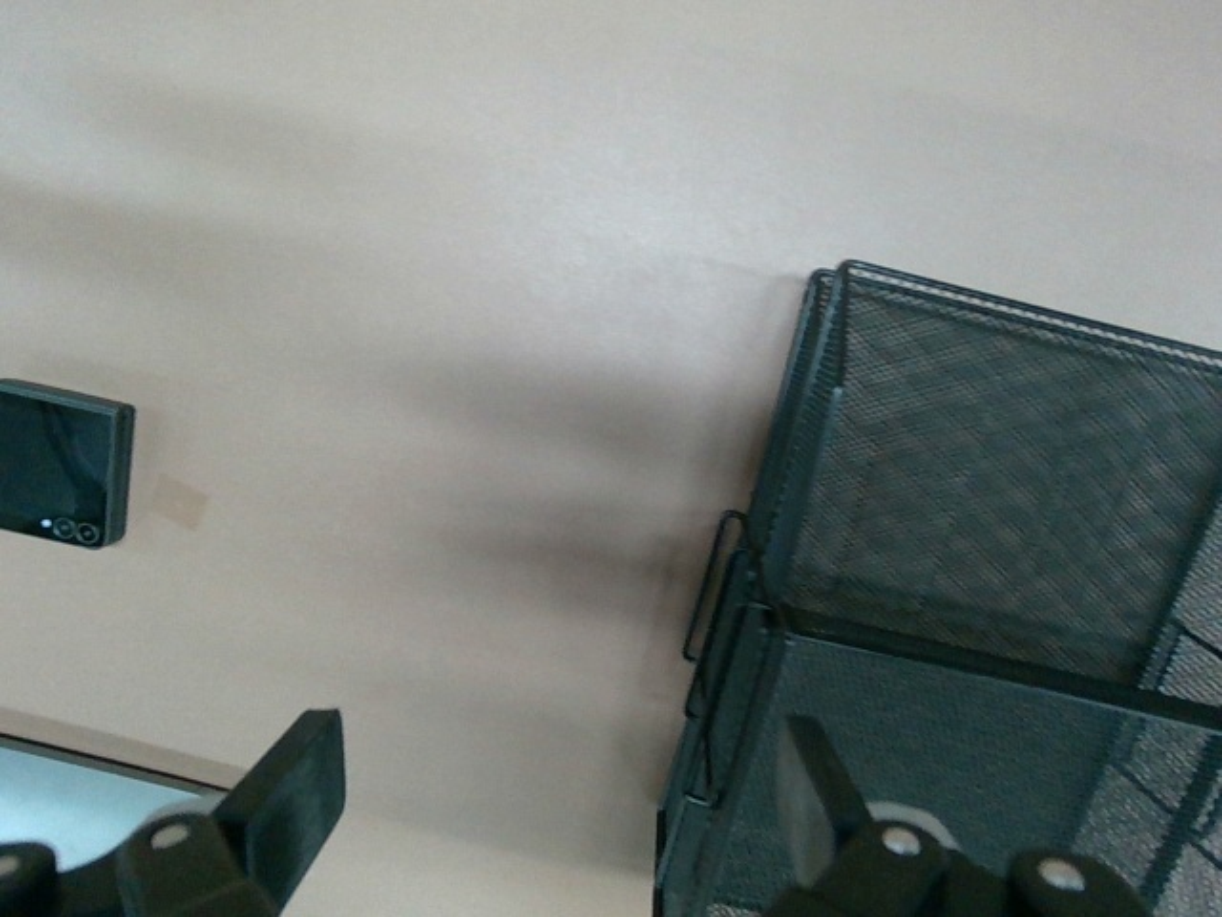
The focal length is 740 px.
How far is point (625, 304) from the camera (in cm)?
38.7
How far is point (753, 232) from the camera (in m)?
0.377
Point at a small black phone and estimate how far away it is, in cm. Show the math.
Location: (65, 440)
Edge pixels: (55, 539), (68, 392)
Span in the image = √((68 - 55)² + (539 - 392)²) = 148 px
True span ≈ 8.5 cm
Depth = focal length · true span / span in the image = 740 · 8.5 / 148 = 42.5 cm
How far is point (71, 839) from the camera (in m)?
0.465
